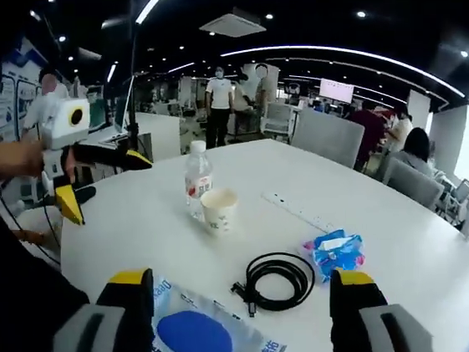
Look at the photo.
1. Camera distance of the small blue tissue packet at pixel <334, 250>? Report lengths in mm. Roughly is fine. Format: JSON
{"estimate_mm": 298}
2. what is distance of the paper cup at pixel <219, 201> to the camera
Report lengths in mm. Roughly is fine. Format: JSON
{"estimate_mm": 354}
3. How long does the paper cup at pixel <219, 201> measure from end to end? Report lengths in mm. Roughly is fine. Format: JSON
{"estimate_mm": 98}
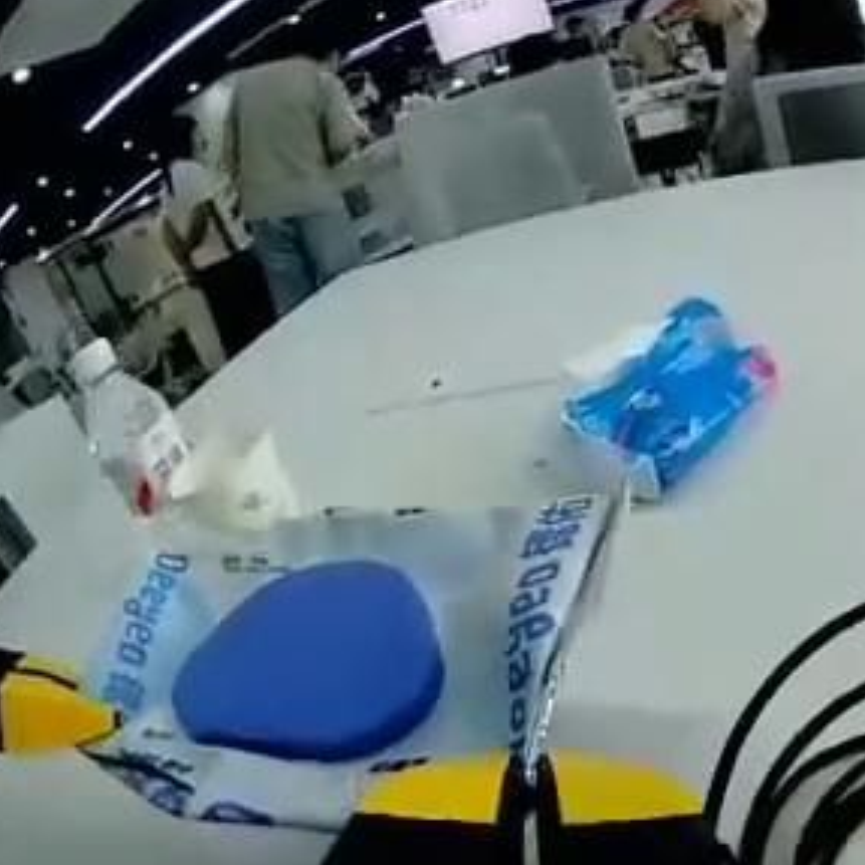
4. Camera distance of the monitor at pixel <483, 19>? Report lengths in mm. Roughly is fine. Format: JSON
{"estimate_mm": 3017}
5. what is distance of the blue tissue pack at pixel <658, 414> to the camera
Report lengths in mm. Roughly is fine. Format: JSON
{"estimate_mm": 341}
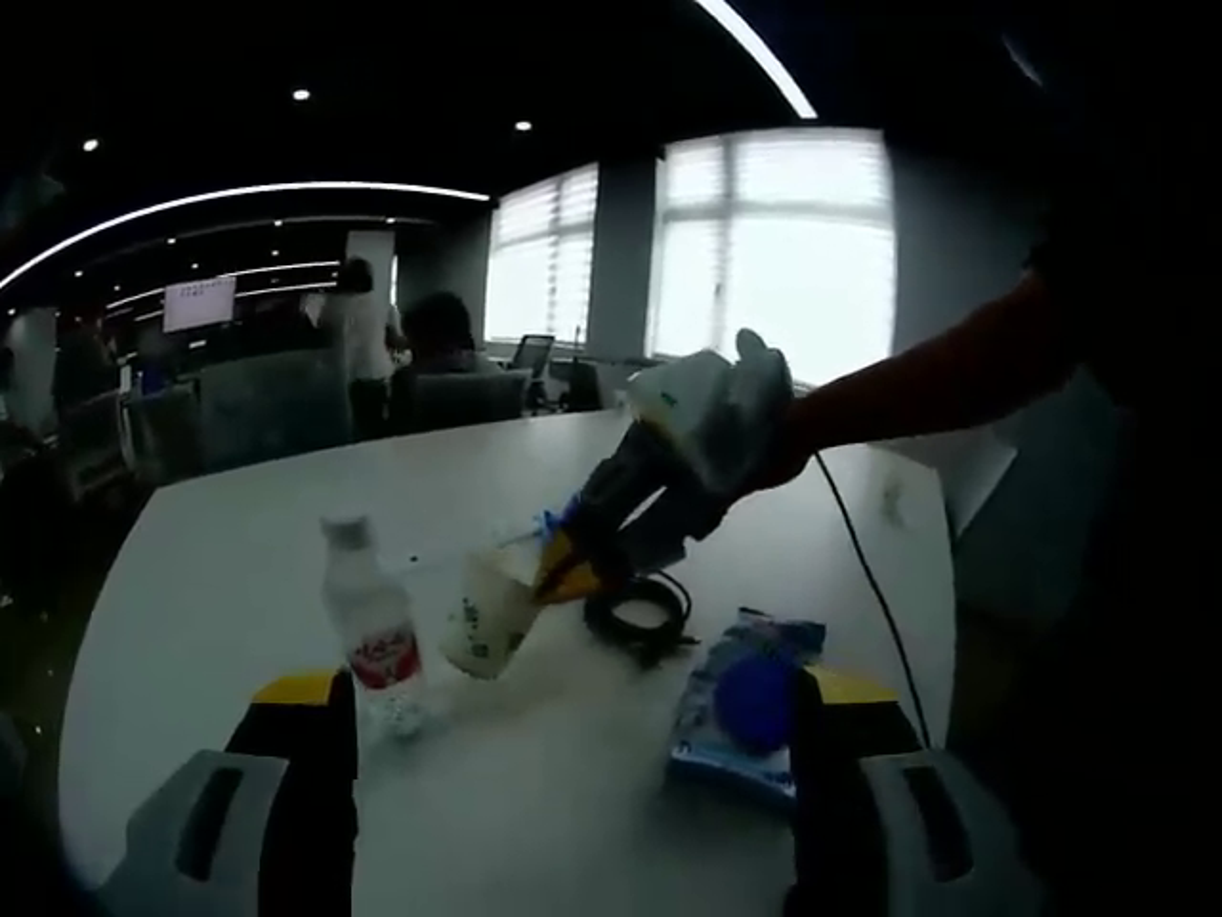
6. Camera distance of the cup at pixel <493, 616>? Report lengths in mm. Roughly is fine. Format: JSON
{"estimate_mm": 258}
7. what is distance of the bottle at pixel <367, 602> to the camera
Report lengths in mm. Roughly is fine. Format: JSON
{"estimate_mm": 198}
